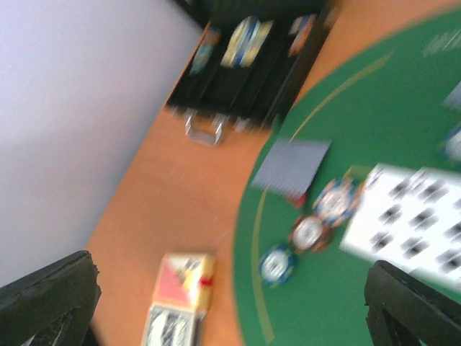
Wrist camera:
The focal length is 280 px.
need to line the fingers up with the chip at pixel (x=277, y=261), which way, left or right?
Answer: Right.
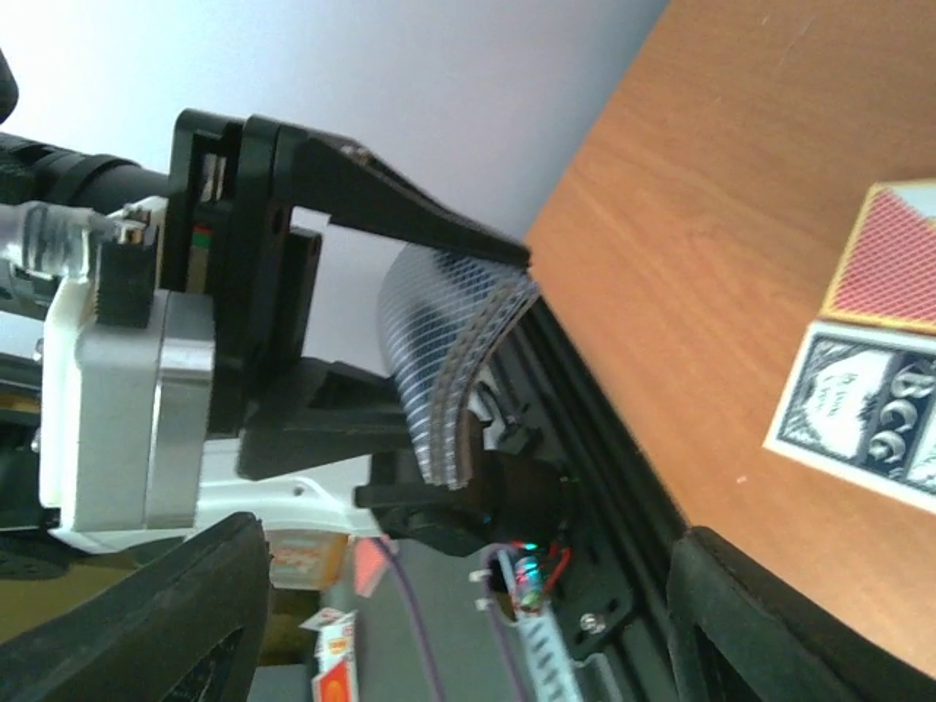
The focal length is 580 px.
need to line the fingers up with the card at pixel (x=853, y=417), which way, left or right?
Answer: Right.
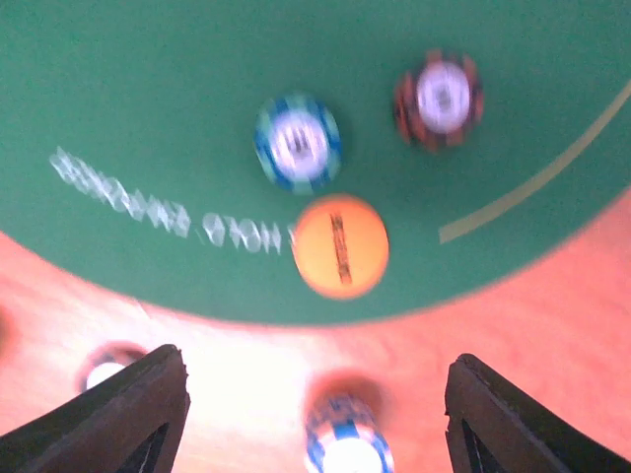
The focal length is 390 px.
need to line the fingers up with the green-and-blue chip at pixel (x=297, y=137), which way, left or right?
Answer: Left.
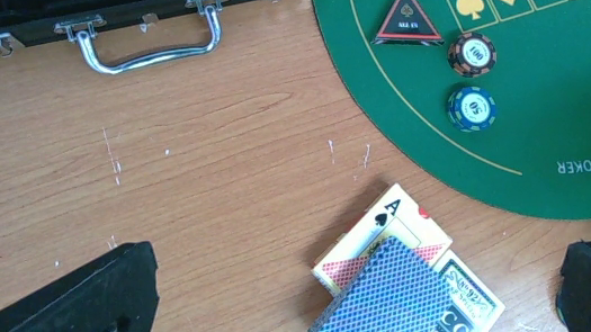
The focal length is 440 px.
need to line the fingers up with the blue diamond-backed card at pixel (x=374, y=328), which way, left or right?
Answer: Right.
